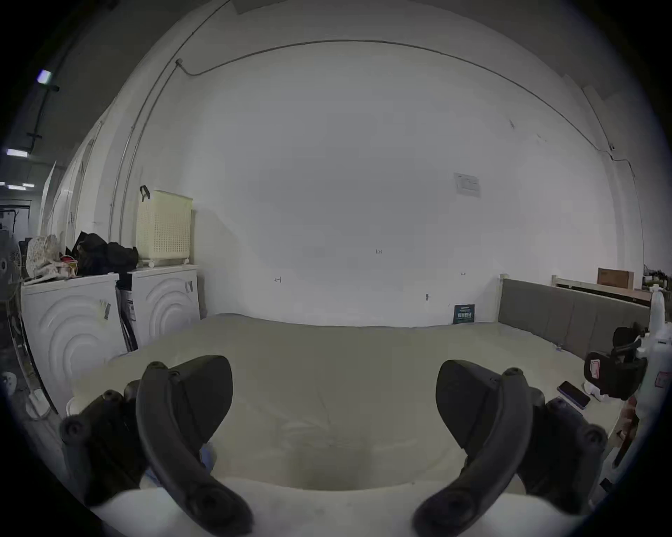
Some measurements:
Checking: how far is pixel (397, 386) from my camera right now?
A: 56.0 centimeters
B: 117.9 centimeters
A
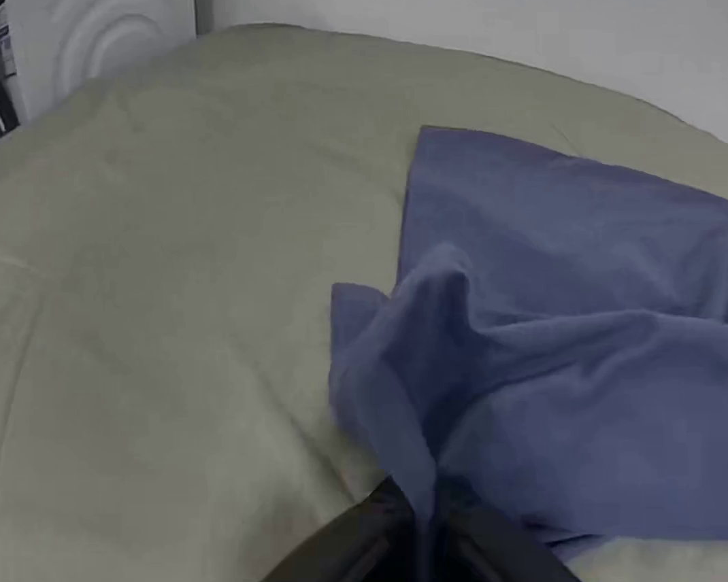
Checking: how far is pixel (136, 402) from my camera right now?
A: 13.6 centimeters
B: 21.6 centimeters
A
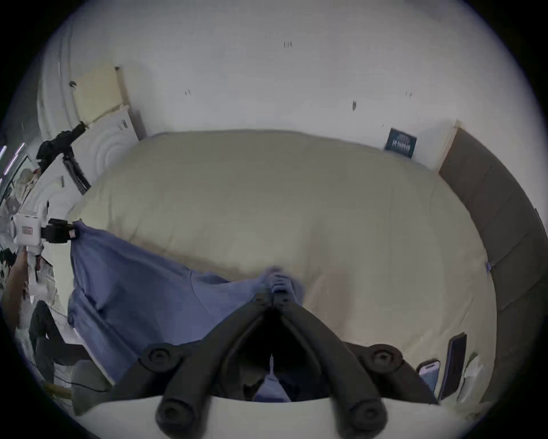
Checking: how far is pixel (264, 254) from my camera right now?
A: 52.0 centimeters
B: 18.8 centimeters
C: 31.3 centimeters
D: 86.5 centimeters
C
